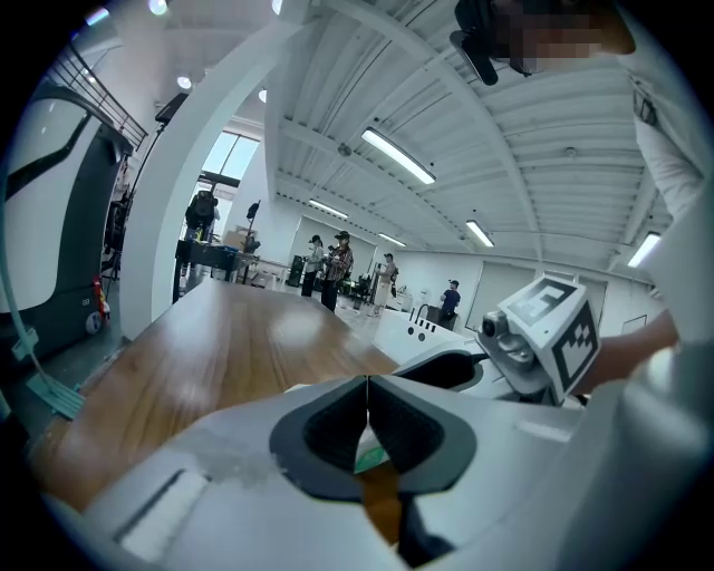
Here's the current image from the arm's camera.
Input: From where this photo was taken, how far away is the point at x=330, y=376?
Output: 31.2 cm.
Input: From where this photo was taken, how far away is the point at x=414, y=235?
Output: 504.5 cm.
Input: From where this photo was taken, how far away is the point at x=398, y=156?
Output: 175.2 cm.
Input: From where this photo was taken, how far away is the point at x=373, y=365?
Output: 40.5 cm.
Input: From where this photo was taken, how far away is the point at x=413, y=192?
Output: 292.4 cm.
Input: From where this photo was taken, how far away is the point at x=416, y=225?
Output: 448.7 cm.
